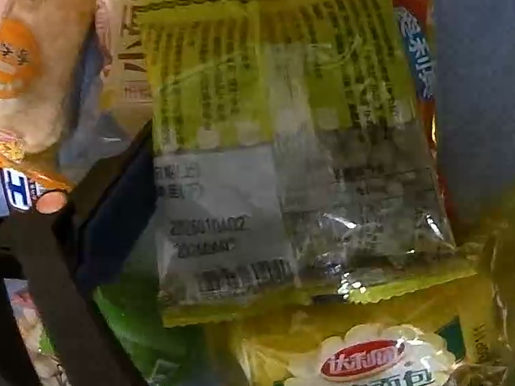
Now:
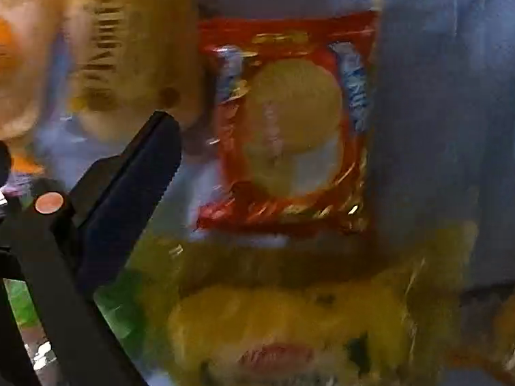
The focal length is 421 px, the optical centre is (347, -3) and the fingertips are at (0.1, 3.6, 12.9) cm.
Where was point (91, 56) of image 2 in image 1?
[124, 45]
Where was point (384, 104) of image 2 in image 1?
[447, 66]
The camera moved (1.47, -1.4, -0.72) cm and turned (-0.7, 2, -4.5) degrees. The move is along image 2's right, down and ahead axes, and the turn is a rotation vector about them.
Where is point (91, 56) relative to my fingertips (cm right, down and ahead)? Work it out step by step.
Same point in image 1: (124, 45)
Lens distortion: too large to triangulate
Estimated depth ≈ 12.2 cm
Right of the camera ≈ -8.7 cm
Down from the camera ≈ 2.0 cm
Offset = (right, down, depth) − fingertips = (-8.7, 2.0, 12.2) − (0.1, 3.6, 12.9) = (-8.8, -1.6, -0.7) cm
Between the fingers? no
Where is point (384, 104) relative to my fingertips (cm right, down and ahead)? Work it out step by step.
Same point in image 1: (447, 66)
Lens distortion: small
Corrected for the turn = (447, 66) rotated by (0.7, -2, 4.5) degrees = (426, 67)
Disparity in x = 426 − 384 = 42 px
Pixels from centre = 426 − 347 = 79 px
Depth = (focal length × move right − pixels from centre × move ahead) ÷ disparity = (421 × 1.47 − 79 × (-0.72)) ÷ 42 = (618.87 − (-56.88)) ÷ 42 = 675.75 ÷ 42 = 16.1 cm
Right of the camera = (x − centre x) × depth ÷ focal length = (384 − 347) × 16.1 ÷ 421 = 1.4 cm
Down from the camera = (y − centre y) × depth ÷ focal length = (104 − (-3)) × 16.1 ÷ 421 = 4.1 cm
Offset = (right, down, depth) − fingertips = (1.4, 4.1, 16.1) − (0.1, 3.6, 12.9) = (1.3, 0.5, 3.2) cm
Between the fingers? no
